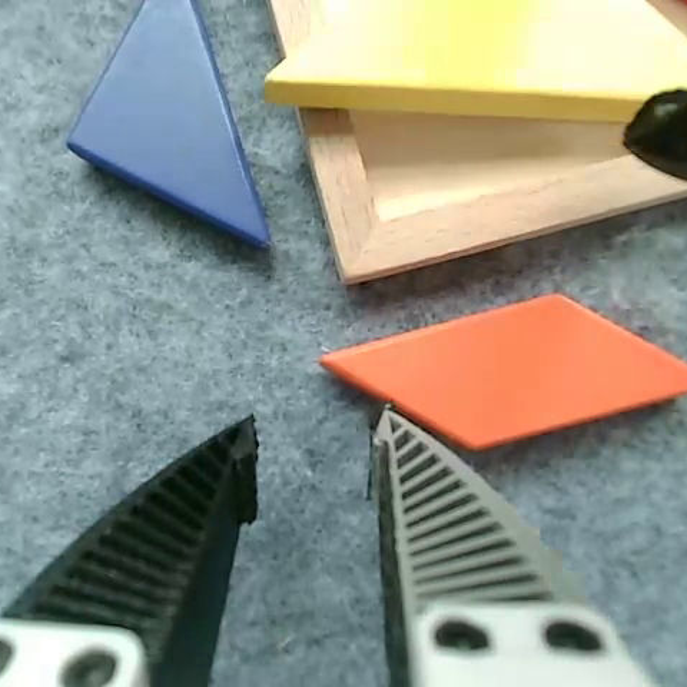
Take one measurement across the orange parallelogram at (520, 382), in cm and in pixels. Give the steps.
Real span ≈ 2.5 cm
Edge pixels: (501, 309), (534, 434)
Span in pixels = √((534 - 501)² + (434 - 309)²) = 129 px
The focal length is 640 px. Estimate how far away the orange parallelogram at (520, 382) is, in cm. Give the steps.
Depth = focal length × real span / span in pixels = 640 × 2.5 / 129 = 12.4 cm
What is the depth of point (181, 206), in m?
0.13
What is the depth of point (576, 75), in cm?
12.5
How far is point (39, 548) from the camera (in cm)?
13.4
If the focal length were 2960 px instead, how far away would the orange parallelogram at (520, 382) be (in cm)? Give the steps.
Depth = focal length × real span / span in pixels = 2960 × 2.5 / 129 = 57.4 cm
